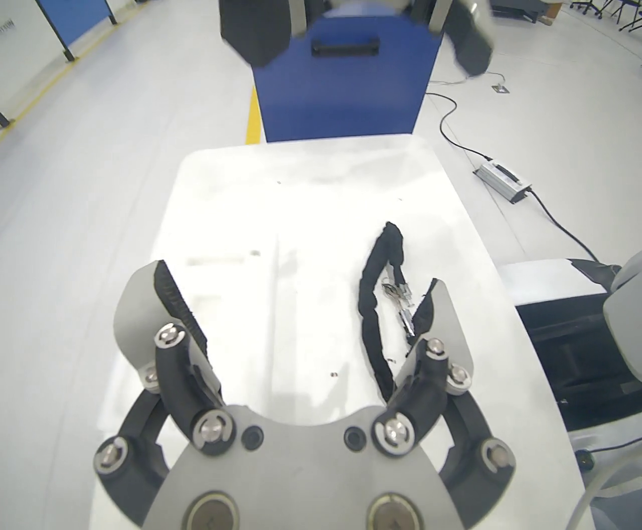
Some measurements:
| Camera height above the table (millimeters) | 354 |
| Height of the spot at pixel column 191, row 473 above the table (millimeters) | 287 |
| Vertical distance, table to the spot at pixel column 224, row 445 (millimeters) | 286 |
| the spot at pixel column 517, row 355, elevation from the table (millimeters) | 0 |
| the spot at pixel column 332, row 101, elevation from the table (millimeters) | 60 |
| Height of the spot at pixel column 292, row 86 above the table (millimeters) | 97 |
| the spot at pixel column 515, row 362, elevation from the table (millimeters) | 0 |
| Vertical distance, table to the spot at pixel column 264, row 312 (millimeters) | 37 |
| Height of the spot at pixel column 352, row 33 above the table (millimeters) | 190 |
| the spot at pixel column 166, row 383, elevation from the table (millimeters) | 277 |
